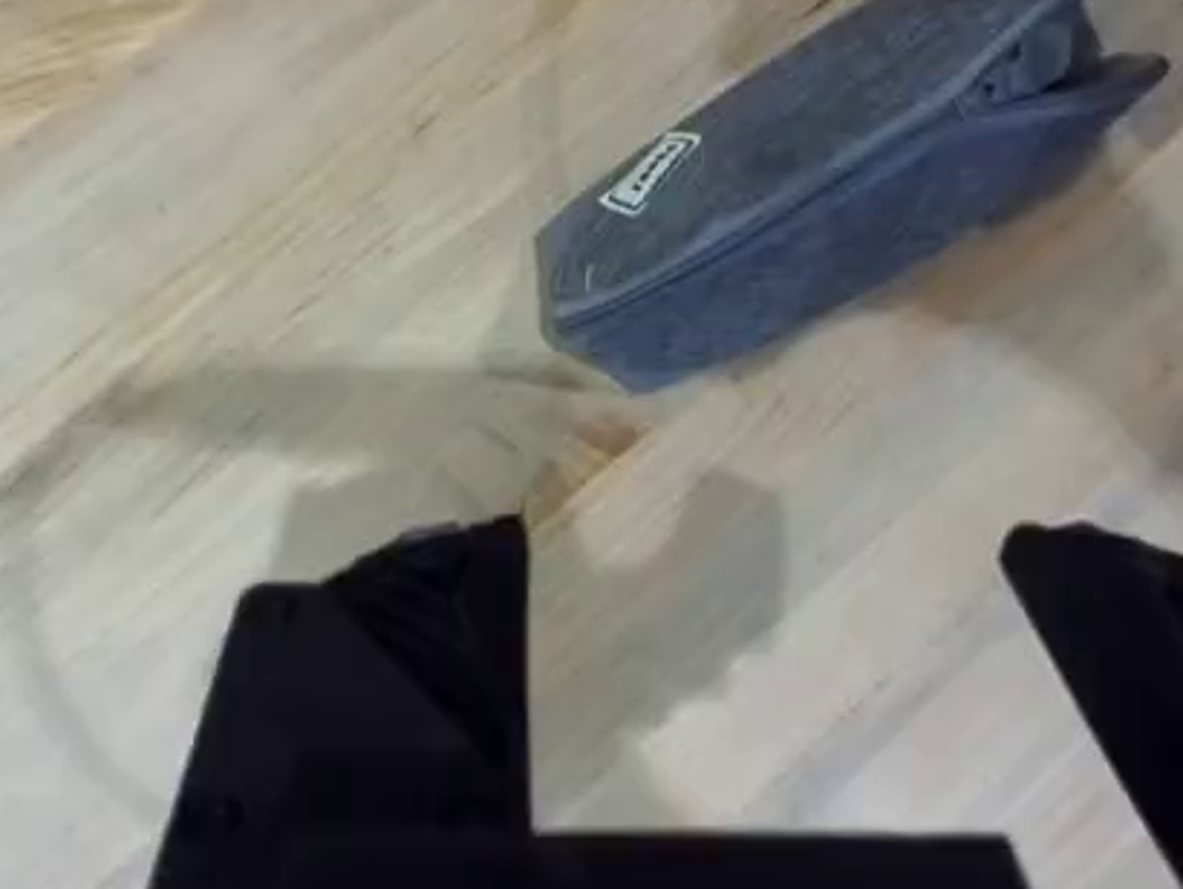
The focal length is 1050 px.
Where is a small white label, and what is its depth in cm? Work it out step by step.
Position in the image: (627, 197)
Opposite edges: (616, 210), (691, 134)
Apparent span = √((691 - 616)² + (210 - 134)²) = 107 px
True span ≈ 3.7 cm
Distance from the camera = focal length · true span / apparent span = 1050 · 3.7 / 107 = 36.3 cm
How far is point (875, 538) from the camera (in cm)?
42.3
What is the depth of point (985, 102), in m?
0.335
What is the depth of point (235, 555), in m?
0.387
